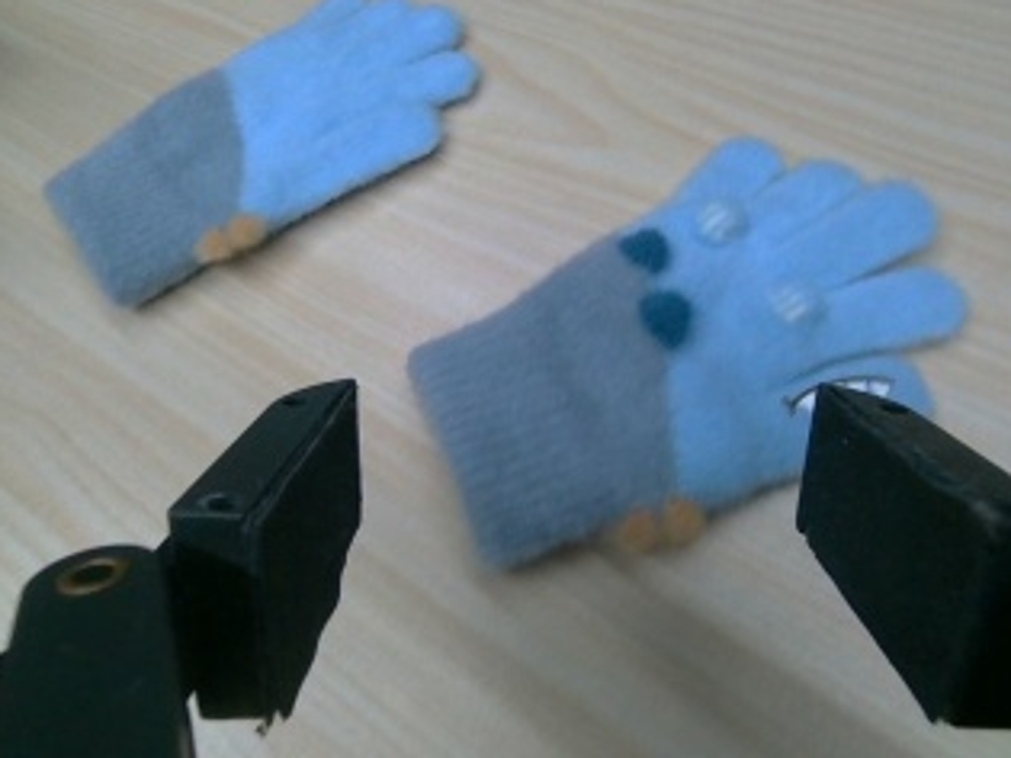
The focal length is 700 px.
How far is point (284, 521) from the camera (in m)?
0.070
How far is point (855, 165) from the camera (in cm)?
18.8
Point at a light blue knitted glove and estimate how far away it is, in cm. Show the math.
Position in the image: (306, 117)
Opposite edges: (84, 249), (460, 27)
Size in the image = √((460 − 84)² + (249 − 27)²) = 437 px
Actual size ≈ 13.3 cm
Depth = focal length × actual size ÷ size in the image = 700 × 13.3 ÷ 437 = 21.3 cm
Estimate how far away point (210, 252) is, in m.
0.191
